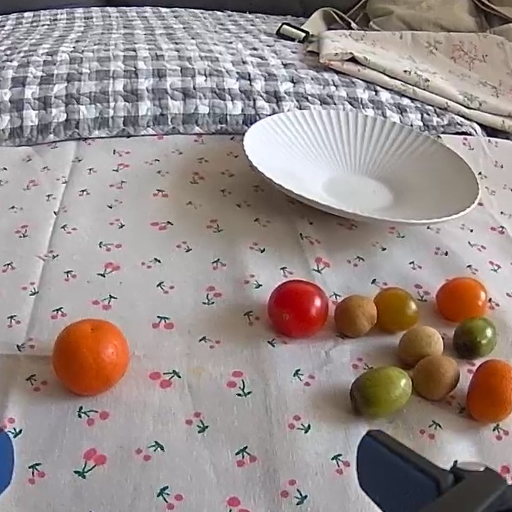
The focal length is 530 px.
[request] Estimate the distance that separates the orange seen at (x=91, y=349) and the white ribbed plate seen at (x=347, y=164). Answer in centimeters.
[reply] Looks like 33.4 centimeters.
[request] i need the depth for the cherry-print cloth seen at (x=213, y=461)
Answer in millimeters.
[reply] Maybe 258 millimeters.
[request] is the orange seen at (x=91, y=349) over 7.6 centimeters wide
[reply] No.
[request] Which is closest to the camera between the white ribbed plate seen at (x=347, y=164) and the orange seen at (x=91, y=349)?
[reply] The orange.
